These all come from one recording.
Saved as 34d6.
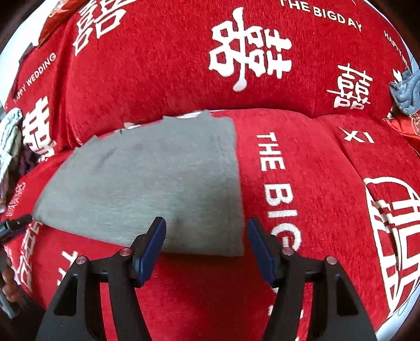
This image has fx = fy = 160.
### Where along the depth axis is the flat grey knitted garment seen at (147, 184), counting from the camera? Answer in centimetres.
20.1 centimetres.

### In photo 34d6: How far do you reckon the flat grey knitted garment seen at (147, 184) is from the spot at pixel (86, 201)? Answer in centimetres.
10.9 centimetres.

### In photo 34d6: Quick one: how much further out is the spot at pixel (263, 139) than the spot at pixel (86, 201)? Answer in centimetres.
5.8 centimetres.

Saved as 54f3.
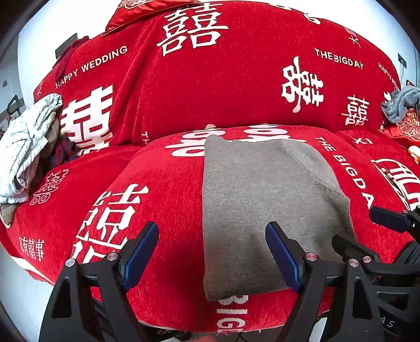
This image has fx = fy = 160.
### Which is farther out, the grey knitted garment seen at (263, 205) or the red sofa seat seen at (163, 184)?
The red sofa seat.

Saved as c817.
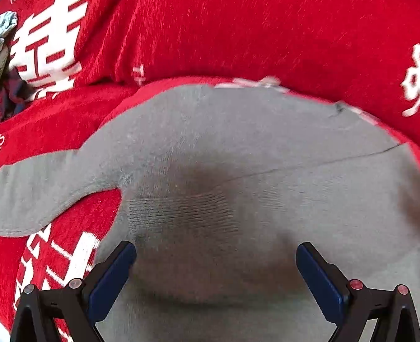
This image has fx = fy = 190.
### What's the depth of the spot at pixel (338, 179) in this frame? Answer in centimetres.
16.4 centimetres.

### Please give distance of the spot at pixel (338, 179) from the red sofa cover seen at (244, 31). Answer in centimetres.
23.8 centimetres.

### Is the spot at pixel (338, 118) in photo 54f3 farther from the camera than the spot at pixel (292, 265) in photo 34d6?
Yes.

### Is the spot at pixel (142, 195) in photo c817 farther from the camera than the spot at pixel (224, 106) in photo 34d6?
No.

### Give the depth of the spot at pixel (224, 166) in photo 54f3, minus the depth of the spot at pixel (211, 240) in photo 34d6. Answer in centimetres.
10.5 centimetres.

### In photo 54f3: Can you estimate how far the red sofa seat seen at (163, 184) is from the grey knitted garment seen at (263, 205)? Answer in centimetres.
19.4 centimetres.

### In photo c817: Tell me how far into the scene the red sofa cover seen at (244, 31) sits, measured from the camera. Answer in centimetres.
22.7 centimetres.

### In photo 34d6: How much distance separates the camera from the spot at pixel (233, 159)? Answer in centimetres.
21.0 centimetres.

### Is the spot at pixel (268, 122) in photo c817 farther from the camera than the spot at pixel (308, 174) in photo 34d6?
Yes.

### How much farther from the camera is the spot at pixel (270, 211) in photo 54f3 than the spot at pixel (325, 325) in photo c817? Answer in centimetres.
8.6 centimetres.

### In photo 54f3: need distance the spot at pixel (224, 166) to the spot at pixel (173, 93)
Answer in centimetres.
36.9 centimetres.

